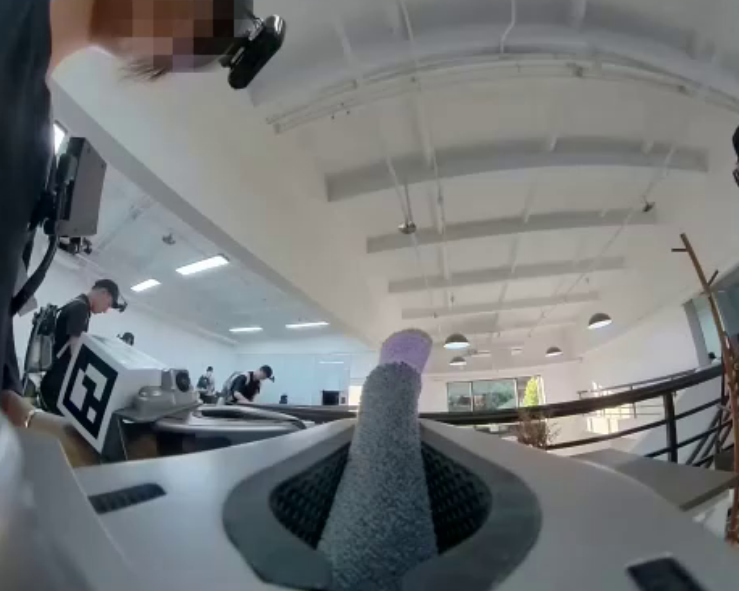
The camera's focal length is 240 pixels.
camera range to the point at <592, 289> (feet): 16.4
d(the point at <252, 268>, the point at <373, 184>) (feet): 5.9
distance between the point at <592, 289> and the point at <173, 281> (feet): 35.6
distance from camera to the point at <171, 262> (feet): 15.4
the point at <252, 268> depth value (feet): 7.3
